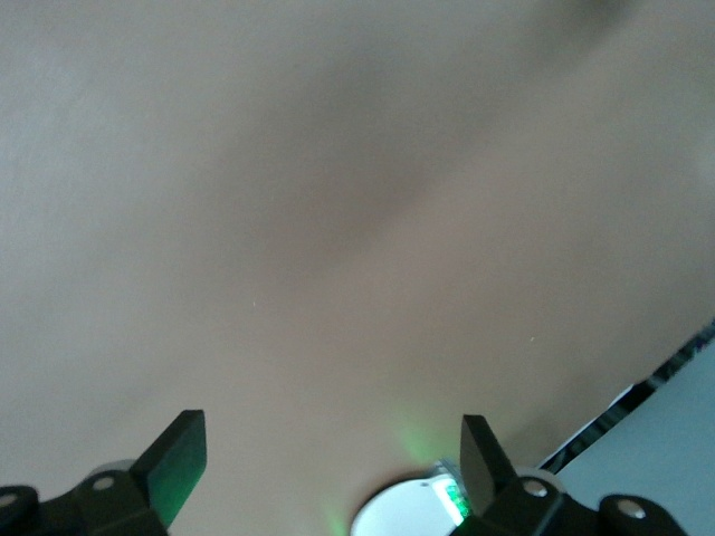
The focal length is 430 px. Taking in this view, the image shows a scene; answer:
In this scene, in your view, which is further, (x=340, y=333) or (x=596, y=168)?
(x=596, y=168)

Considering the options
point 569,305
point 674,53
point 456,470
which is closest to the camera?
point 674,53

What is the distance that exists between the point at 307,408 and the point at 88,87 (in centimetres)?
36.5

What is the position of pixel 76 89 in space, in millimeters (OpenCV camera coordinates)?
(-196, -126, 296)

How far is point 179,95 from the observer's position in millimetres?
321

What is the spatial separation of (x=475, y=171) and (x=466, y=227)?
0.199 feet

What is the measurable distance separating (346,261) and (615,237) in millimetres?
382

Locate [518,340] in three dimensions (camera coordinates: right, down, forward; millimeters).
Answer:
(213, 91, 582)

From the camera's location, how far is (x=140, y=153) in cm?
32.6

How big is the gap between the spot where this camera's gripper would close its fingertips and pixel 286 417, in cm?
34.3

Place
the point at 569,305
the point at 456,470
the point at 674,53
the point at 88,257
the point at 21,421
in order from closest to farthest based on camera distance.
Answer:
the point at 88,257 < the point at 21,421 < the point at 674,53 < the point at 569,305 < the point at 456,470

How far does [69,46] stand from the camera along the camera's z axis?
11.25 inches

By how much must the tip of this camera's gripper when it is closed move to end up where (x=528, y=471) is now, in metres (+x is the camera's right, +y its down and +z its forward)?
(0.057, -0.007, -0.044)

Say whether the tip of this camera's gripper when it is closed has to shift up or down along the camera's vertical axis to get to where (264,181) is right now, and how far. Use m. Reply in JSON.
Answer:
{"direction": "up", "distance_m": 0.140}

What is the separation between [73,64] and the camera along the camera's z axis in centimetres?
29.0

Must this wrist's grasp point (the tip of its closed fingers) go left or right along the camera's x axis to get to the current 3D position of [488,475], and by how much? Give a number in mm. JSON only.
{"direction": "right", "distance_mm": 45}

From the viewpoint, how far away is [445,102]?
40.4 centimetres

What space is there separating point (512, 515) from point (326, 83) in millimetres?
342

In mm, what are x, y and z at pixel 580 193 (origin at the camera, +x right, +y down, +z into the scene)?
(263, -95, 517)

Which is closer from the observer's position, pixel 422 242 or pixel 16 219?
pixel 16 219

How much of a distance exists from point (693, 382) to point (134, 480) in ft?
2.888

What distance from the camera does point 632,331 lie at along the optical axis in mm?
682

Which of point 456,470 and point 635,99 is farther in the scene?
point 456,470

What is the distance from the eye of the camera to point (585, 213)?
0.535 metres

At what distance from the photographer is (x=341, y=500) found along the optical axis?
578 mm

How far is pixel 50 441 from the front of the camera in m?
0.392

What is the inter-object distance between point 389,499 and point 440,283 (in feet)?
1.025
